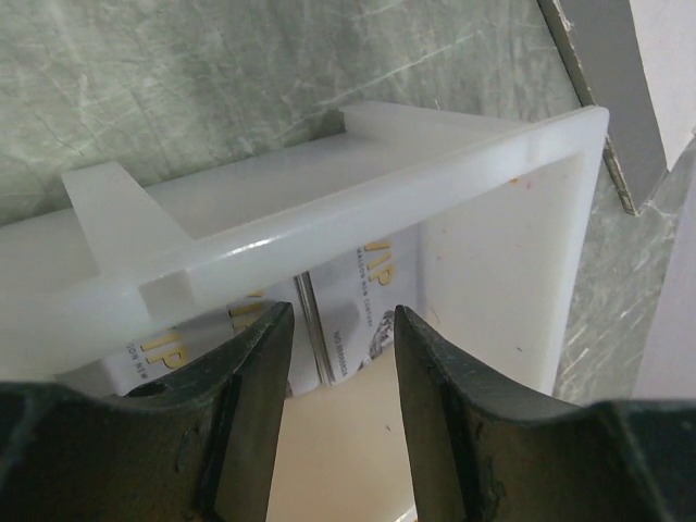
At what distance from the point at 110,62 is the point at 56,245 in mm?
53

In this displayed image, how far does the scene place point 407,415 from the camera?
0.125 m

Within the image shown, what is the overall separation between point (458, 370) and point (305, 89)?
4.25 inches

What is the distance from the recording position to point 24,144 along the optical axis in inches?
4.25

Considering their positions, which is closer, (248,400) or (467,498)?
(467,498)

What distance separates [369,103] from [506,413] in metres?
0.129

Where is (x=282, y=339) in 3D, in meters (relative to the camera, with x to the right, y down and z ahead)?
(-0.020, 0.024, 0.134)

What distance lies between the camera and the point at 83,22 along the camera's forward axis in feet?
0.348

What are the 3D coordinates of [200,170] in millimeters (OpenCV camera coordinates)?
(-47, -30, 136)

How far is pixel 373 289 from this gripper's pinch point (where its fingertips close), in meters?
0.037

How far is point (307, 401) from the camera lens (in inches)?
7.47

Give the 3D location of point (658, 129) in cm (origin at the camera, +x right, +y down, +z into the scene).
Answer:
(22.4, -9.6, 30.3)

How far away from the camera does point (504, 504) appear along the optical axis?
0.057m

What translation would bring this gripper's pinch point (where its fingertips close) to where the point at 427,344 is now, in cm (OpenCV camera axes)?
(1.9, 0.1, -4.4)

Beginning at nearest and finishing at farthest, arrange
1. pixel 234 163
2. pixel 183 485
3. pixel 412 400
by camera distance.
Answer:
1. pixel 183 485
2. pixel 412 400
3. pixel 234 163

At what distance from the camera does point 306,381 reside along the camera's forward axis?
0.189m

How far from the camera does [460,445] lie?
0.068 m

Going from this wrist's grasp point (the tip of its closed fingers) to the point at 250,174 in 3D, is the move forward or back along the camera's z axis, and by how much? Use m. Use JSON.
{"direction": "back", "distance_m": 0.021}

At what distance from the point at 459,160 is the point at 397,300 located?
10.8 centimetres

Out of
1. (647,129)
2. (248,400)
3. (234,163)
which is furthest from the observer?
(647,129)

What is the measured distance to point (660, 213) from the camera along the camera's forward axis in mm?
400

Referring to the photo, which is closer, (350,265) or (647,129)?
(350,265)

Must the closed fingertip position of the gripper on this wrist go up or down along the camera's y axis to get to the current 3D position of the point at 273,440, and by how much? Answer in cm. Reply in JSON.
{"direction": "down", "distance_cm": 3.2}

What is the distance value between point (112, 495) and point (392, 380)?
0.539ft

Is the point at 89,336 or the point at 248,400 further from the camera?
the point at 248,400

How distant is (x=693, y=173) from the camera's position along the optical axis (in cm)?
41.3

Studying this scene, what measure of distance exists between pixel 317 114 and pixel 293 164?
0.032 metres
